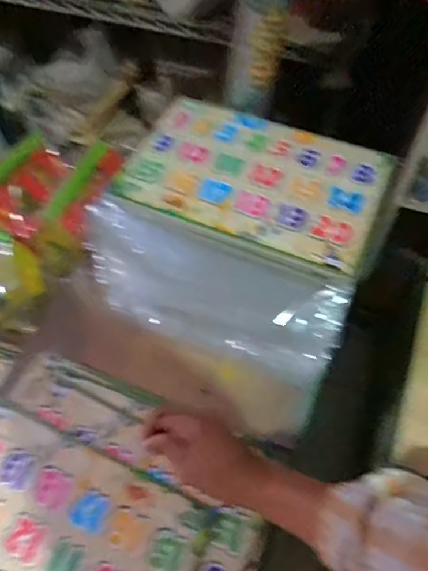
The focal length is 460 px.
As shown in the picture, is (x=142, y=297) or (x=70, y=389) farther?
(x=142, y=297)

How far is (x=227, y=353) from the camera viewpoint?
2.119 feet

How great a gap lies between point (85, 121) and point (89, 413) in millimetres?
735

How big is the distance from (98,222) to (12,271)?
0.368 metres

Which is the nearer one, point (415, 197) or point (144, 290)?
point (144, 290)

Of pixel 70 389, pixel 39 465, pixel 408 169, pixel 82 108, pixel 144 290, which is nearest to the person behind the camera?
pixel 39 465

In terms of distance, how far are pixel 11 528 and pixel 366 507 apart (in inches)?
14.14

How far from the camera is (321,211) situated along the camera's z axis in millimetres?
537

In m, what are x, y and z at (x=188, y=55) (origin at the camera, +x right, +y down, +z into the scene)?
(-0.046, -0.417, 0.830)

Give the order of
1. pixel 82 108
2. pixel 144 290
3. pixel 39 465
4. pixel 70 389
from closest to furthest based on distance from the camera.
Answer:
1. pixel 39 465
2. pixel 70 389
3. pixel 144 290
4. pixel 82 108

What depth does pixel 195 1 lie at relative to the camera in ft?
2.169

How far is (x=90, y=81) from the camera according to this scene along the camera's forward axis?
34.85 inches

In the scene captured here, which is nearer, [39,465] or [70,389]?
[39,465]

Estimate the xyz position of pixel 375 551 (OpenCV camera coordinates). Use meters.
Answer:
(0.119, 0.196, 0.337)

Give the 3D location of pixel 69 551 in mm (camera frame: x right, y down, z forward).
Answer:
(-146, 269, 463)

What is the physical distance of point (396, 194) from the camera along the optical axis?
2.476 ft

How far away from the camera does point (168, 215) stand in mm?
541

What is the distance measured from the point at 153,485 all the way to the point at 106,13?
0.694 metres

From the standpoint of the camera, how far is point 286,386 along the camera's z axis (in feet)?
2.044

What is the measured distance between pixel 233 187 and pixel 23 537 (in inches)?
17.55

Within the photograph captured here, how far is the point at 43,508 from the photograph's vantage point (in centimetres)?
48.2

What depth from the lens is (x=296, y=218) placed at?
0.526 metres

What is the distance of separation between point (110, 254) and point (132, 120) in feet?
1.748
